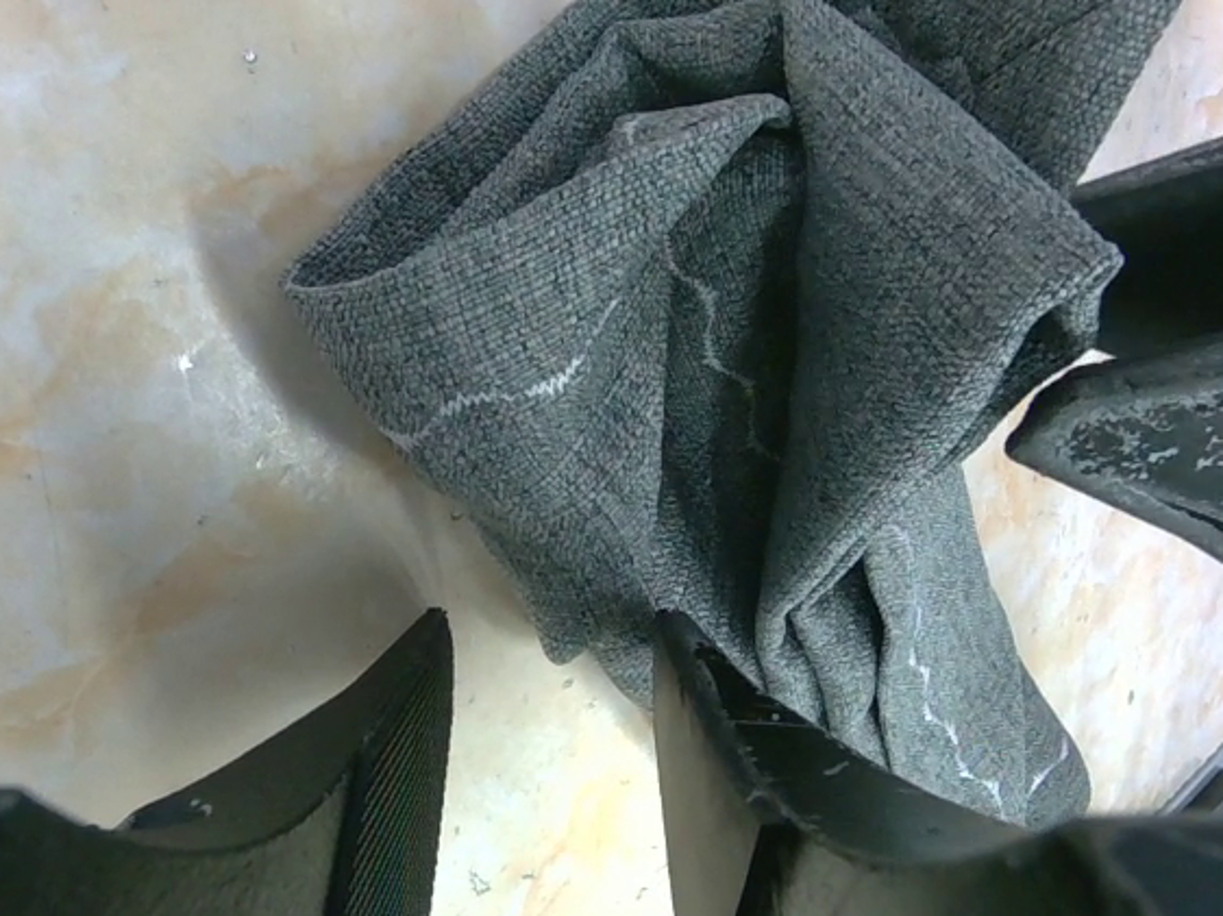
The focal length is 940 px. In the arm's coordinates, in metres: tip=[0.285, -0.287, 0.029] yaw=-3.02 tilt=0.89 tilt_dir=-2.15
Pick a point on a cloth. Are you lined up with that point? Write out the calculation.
Cloth: at (695, 296)
Where the gripper would land, going straight down: (553, 635)
Offset right in the image ≈ 0.013 m
Offset up in the image ≈ 0.053 m
Image right, in the arm's axes = (cos(yaw), sin(yaw)) = (cos(-3.02), sin(-3.02)) = (-0.993, -0.121)
Image up, in the arm's axes = (-sin(yaw), cos(yaw)) = (0.121, -0.993)
Move = offset right * image right + offset up * image up = 0.013 * (-0.993, -0.121) + 0.053 * (0.121, -0.993) = (-0.006, -0.054) m
Target = tip + move = (0.285, -0.287) + (-0.006, -0.054) = (0.279, -0.341) m
Length of the move = sqrt((-0.006)^2 + (-0.054)^2) = 0.054 m
Lined up (within 0.02 m)? 0.054 >= 0.02, so no
